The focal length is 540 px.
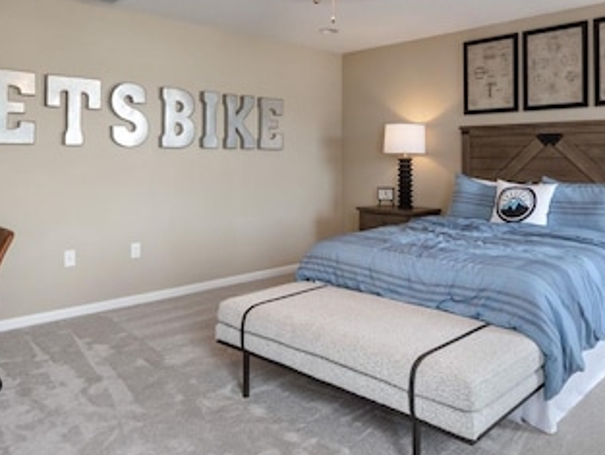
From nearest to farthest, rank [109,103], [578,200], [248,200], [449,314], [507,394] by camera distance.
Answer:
[507,394] < [449,314] < [578,200] < [109,103] < [248,200]

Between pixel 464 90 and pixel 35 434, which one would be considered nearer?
pixel 35 434

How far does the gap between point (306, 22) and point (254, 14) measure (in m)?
0.50

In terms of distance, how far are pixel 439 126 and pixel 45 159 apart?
338 centimetres

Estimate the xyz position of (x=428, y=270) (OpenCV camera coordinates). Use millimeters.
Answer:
(647, 201, 2751)

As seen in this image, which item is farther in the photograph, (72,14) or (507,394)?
(72,14)

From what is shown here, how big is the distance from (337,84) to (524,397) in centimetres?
444

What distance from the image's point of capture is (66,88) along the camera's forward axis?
4.13 meters

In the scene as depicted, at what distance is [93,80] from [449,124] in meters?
3.11

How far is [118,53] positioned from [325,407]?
10.5 ft

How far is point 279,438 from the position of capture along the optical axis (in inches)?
97.3

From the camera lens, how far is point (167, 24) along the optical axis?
4583mm

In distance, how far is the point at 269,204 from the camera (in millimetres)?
5556

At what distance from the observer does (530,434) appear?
242 centimetres

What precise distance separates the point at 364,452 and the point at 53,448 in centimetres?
129

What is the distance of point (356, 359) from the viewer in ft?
7.57

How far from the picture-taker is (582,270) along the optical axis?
2.66 metres

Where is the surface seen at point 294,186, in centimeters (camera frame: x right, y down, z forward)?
(-6, -46, 573)

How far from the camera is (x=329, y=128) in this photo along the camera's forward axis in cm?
595

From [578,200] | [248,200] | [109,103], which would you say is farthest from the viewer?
[248,200]

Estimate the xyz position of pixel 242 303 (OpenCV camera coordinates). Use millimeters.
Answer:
(-297, 372, 2941)

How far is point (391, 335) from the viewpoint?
2320 mm

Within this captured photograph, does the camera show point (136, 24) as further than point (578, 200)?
Yes
